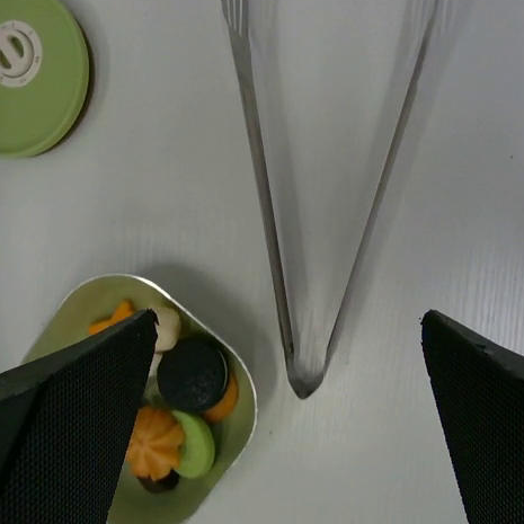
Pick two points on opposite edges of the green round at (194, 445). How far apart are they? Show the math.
True size ≈ 4.0 cm
Endpoints: (193, 416), (196, 478)
Size in pixels = sqrt((196 - 193)^2 + (478 - 416)^2) = 62 px
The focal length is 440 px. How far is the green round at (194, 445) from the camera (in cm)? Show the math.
Depth = focal length * true size / size in pixels = 440 * 4.0 / 62 = 28.4 cm
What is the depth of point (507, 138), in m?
0.25
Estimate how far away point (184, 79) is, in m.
0.28
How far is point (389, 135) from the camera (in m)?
0.26
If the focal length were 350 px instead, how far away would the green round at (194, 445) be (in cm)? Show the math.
Depth = focal length * true size / size in pixels = 350 * 4.0 / 62 = 22.6 cm
